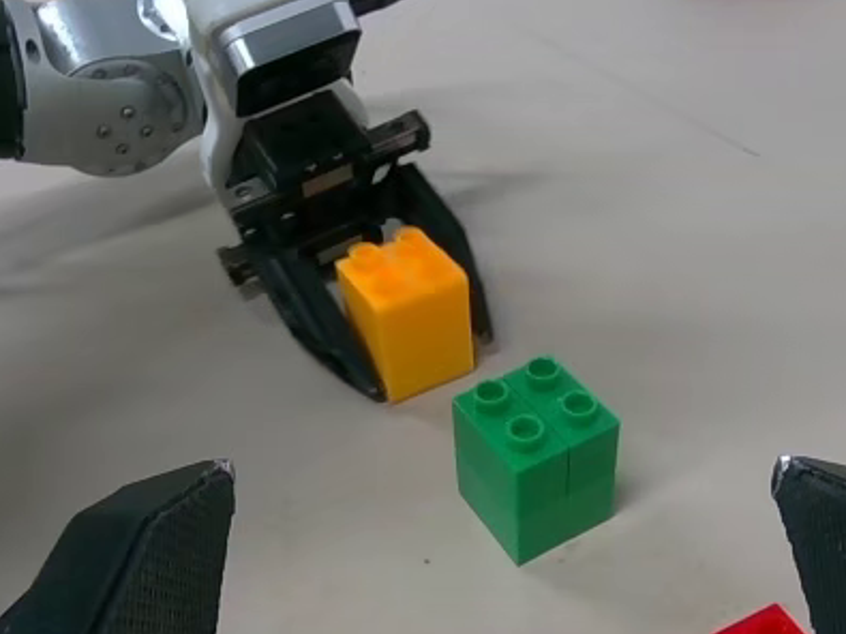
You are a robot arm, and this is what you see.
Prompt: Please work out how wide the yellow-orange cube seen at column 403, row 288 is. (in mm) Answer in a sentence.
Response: The true width of the yellow-orange cube seen at column 403, row 288 is 36 mm.

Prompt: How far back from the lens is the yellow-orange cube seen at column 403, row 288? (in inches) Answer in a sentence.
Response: Measured from the camera, the yellow-orange cube seen at column 403, row 288 is 10.0 in away.

